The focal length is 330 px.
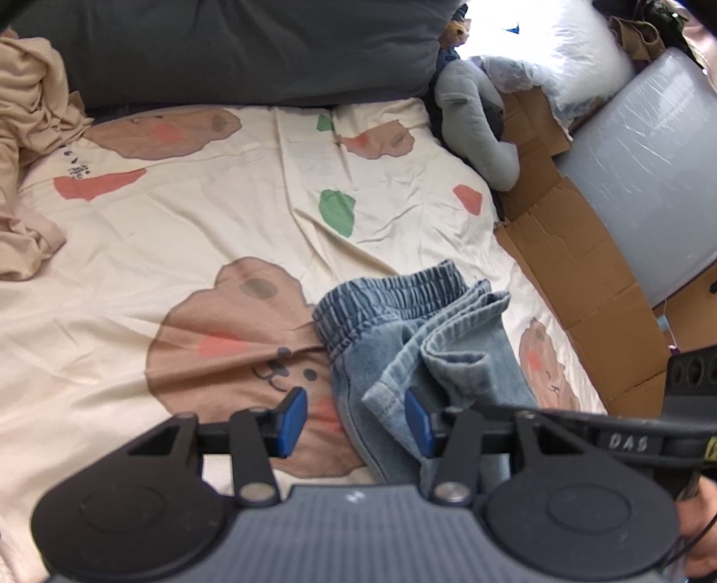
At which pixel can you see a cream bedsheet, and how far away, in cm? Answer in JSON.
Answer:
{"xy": [188, 233], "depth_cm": 24.9}

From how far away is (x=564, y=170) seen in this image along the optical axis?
57.5 centimetres

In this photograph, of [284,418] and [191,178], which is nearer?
[284,418]

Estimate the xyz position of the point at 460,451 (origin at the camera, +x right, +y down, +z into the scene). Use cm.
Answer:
(2.6, 3.5, 7.1)

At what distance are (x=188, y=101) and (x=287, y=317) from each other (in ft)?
1.079

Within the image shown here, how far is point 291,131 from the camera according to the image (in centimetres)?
40.2

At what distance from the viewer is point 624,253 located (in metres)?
0.512

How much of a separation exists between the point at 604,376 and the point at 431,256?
507 mm

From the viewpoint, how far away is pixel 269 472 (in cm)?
6.4

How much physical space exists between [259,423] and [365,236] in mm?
298

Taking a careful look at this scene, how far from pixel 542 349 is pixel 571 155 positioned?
440 millimetres

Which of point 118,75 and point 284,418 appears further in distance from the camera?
point 118,75

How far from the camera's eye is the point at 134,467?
0.192 feet

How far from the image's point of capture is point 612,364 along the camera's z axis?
0.537 meters

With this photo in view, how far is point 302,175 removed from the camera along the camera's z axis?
0.360 meters

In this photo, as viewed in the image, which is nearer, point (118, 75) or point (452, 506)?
point (452, 506)

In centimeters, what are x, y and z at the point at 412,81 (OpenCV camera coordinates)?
(10.7, -41.1, 49.1)

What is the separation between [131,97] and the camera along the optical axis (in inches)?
10.49
